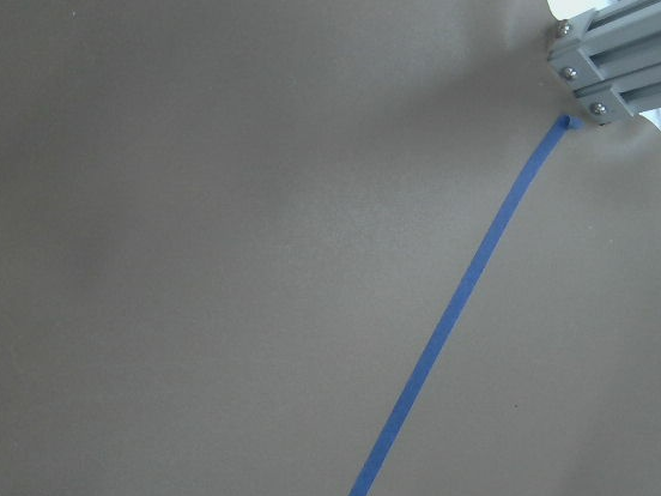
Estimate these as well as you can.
1. At what distance from the camera does the spot at pixel [575, 415] appear? Give it in cm. A rough figure will do. Number only.
36
2. Which has the larger depth value, the spot at pixel [650, 356] or the spot at pixel [194, 239]?
spot at pixel [650, 356]
3. how much further back is the spot at pixel [460, 494] compared to the spot at pixel [187, 274]
Give it in cm. A rough figure will do. Number only.
7
4. Tell me the distance from the viewpoint to the spot at pixel [133, 264]. Give it in cm. A rough figure will do. Number only.
24
